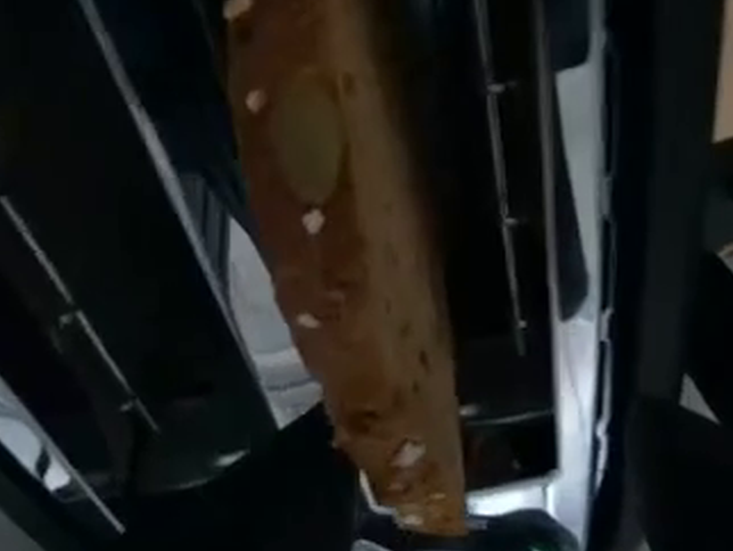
The off-center distance of the toast slice @ [344, 228] from the gripper centerline is 0.019 meters left.
The range from the camera to the toast slice @ [344, 228] is 0.075 meters.
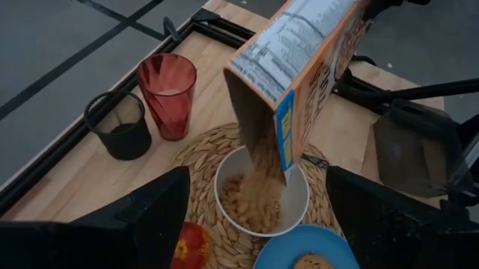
The range from the camera to the white bowl @ [259, 201] is 0.373 meters.
